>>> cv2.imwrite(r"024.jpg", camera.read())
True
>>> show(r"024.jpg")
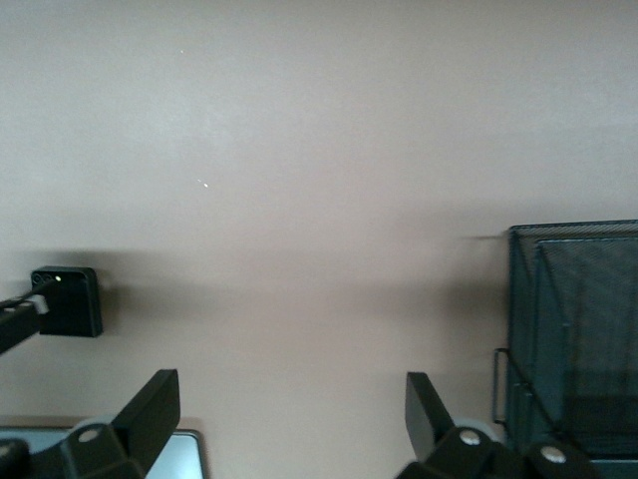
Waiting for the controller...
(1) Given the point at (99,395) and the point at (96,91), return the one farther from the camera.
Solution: point at (99,395)
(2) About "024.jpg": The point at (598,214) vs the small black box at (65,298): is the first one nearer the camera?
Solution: Yes.
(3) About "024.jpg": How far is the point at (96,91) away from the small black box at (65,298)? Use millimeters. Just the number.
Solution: 238
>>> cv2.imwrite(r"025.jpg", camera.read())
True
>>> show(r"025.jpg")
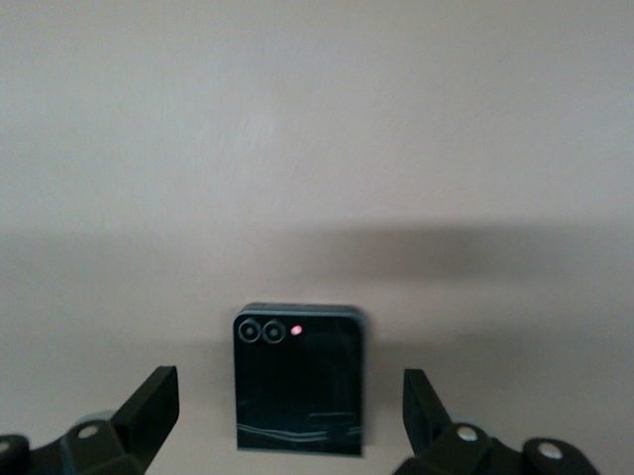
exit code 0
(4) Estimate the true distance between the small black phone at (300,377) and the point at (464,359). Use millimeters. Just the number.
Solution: 92
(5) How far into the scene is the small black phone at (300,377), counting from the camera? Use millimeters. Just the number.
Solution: 210
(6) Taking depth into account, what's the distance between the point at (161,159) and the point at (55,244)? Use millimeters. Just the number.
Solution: 87
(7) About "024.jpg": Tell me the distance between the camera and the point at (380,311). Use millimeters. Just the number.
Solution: 425
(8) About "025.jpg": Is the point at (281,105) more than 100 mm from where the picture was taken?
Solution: Yes.
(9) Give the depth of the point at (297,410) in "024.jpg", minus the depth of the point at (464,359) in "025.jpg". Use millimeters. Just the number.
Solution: 247
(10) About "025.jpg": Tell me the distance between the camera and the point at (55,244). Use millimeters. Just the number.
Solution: 231
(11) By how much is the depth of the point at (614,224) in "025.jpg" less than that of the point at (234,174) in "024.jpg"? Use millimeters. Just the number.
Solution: 213
